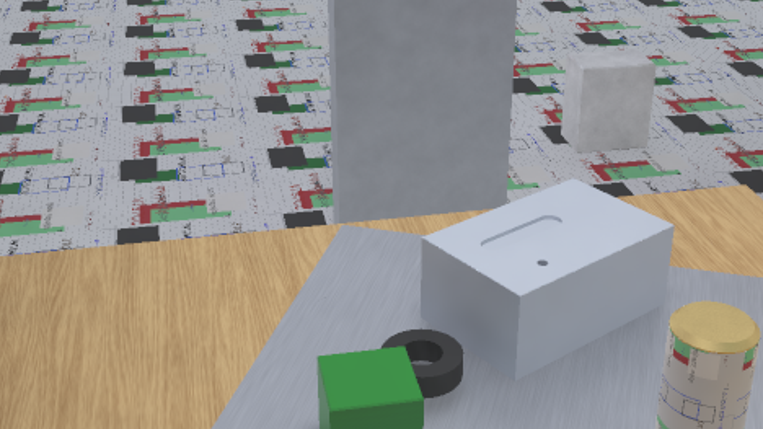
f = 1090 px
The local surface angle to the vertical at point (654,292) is 0°.
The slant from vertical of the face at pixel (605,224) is 90°.
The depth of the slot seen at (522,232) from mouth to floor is 0.4 cm.
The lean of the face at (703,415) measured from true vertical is 0°.
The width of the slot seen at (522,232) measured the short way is 1.9 cm.
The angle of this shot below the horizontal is 28°.
